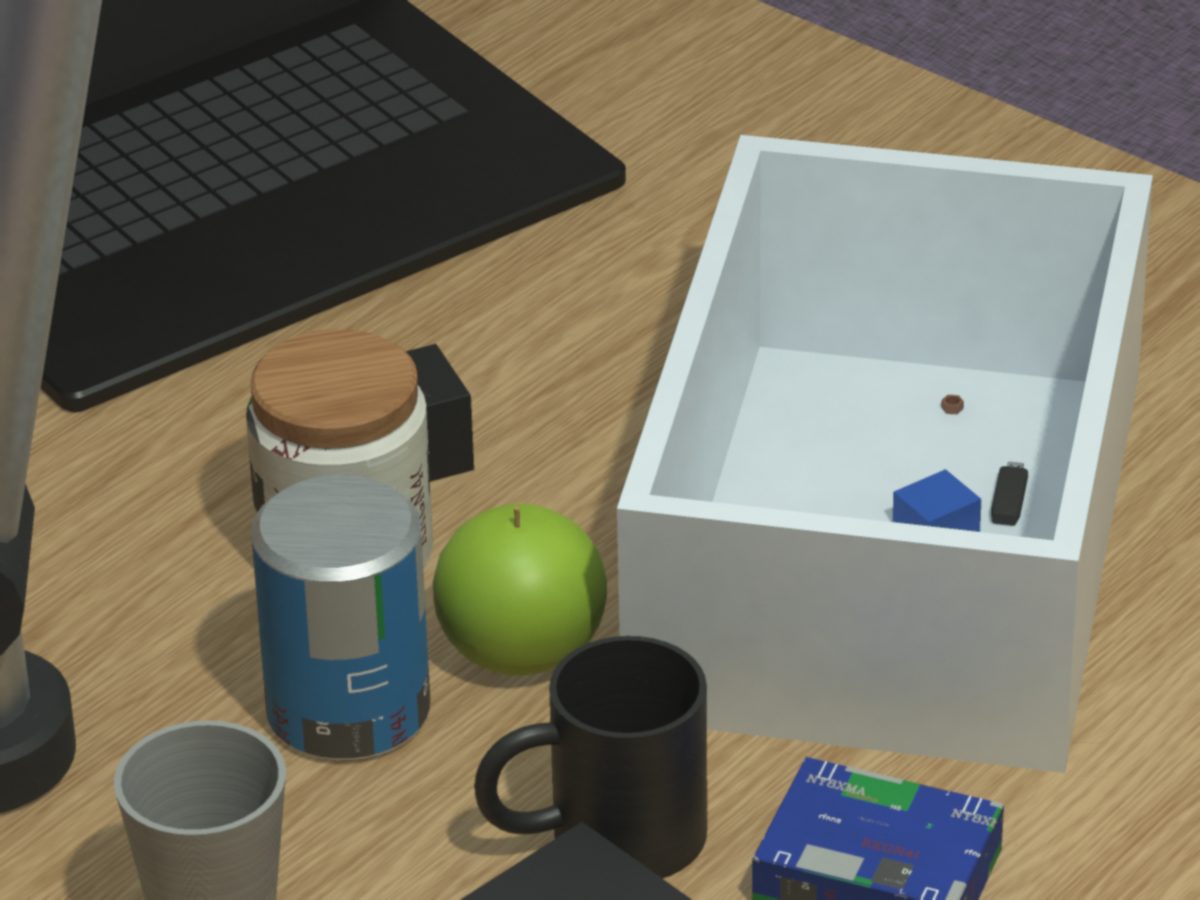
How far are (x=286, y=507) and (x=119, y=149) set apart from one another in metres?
0.464

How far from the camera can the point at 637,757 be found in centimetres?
183.9

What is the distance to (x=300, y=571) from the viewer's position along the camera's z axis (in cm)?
188.5

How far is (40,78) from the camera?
67.44 inches

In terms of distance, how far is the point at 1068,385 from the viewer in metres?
2.158

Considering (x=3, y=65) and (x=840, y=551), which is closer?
(x=3, y=65)

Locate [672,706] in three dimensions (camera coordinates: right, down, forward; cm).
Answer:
(3.1, 11.1, 189.7)

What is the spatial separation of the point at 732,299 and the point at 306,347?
8.22 inches

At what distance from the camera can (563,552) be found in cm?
195.8

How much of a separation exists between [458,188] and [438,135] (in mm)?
52

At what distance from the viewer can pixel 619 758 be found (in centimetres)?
183.9

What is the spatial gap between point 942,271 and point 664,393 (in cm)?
23.3

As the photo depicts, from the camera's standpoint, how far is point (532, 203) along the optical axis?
2.278 m

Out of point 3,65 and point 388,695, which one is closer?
point 3,65

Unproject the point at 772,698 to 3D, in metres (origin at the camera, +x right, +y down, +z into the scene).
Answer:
(0.076, 0.110, 1.943)

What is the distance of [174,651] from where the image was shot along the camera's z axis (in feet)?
6.601

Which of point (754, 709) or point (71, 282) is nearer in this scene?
point (754, 709)
